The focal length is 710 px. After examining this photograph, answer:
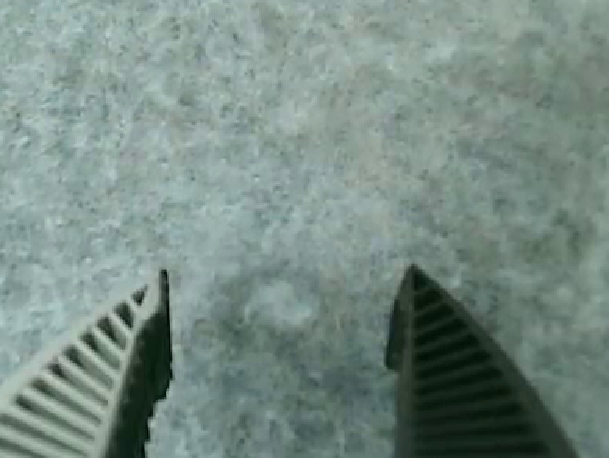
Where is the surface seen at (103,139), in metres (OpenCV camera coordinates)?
(-0.040, -0.018, 0.139)

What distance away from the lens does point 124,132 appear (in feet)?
0.457

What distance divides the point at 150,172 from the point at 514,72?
0.245 ft

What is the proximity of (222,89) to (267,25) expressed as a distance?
16 millimetres

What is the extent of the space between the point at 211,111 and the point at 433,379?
6.7cm

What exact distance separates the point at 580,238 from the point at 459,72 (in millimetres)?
39

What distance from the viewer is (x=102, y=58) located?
0.140 meters

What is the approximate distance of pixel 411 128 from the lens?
14.2cm

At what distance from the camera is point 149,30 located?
14.2cm

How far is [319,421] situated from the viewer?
0.136 meters

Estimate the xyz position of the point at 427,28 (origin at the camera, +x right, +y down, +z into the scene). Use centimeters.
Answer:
(2.4, -4.0, 14.5)

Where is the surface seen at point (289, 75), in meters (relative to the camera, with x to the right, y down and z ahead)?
(-0.003, -0.031, 0.142)

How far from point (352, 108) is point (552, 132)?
0.039 meters

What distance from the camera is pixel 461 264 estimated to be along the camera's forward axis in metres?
0.140

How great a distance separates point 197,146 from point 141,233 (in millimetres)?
21

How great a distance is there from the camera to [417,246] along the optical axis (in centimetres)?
14.0

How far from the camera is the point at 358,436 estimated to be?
136 mm

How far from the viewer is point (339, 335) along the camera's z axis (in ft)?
0.451
